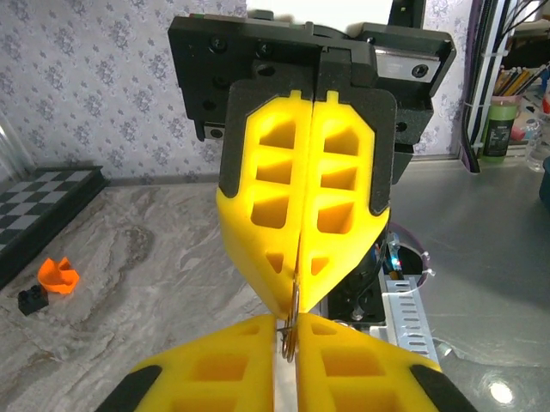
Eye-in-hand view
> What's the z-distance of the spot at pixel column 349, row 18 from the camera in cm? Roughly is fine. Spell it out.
thirteen centimetres
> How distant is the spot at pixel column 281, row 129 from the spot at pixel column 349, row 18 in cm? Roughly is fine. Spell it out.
six centimetres
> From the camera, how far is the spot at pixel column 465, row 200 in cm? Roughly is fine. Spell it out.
fifty-eight centimetres
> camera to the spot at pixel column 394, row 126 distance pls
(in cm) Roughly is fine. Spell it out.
ten centimetres
